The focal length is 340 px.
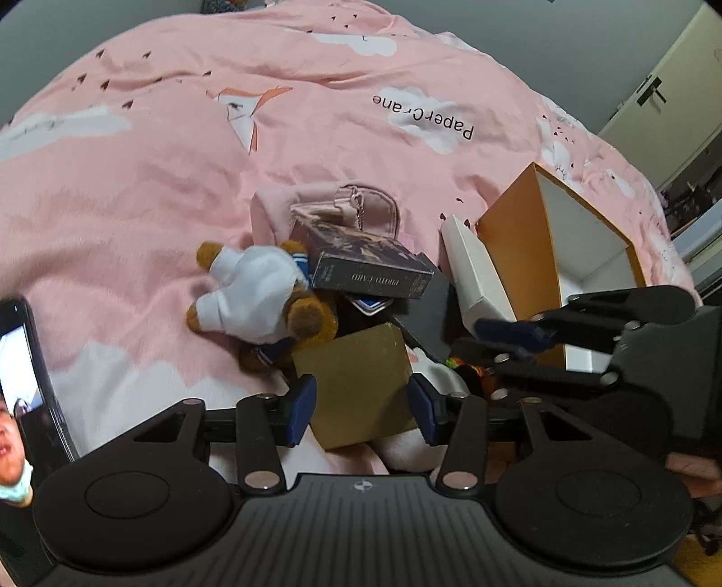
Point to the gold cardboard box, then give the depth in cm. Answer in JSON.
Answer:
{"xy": [361, 384], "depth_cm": 15.1}

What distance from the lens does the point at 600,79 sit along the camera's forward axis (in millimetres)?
1410

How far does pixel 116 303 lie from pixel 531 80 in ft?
7.706

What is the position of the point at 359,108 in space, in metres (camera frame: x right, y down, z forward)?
(-0.004, -0.291, 0.450)

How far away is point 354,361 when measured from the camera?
152mm

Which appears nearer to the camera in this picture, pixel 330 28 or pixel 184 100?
pixel 184 100

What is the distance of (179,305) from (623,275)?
19.15 inches

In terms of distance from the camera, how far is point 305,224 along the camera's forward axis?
212 millimetres

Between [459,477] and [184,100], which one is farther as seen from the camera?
[184,100]

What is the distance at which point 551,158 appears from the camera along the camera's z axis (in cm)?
63.8

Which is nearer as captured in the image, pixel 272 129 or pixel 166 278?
pixel 166 278

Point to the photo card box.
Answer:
[370, 264]

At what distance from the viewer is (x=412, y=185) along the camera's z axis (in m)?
0.397

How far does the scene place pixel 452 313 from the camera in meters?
0.292

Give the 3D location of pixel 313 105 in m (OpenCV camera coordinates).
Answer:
(-0.066, -0.263, 0.396)

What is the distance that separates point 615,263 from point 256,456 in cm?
48.7

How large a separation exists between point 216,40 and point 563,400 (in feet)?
1.856

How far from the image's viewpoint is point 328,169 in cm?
35.4

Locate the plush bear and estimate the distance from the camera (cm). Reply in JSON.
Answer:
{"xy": [257, 298], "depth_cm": 14.9}

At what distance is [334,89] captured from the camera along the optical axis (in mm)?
443
